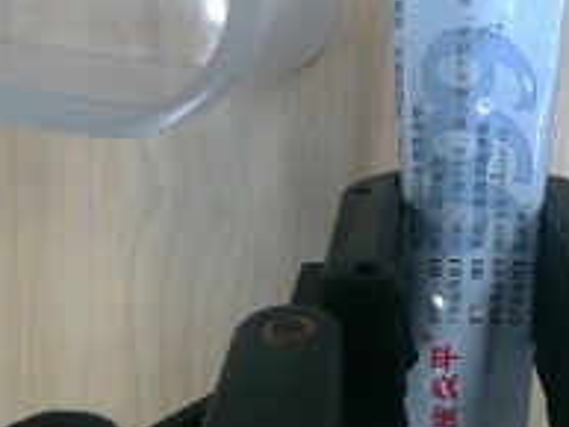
> Does the spot at pixel <431, 384> lie farther from the camera than the spot at pixel <275, 399>? Write 1 for yes and 0 for no.
1
> camera to the white ointment tube distance pls
I need it in millimetres.
Approx. 83 millimeters
> Find the depth of the spot at pixel <372, 340>. I need it in millimetres.
Approx. 79 millimeters
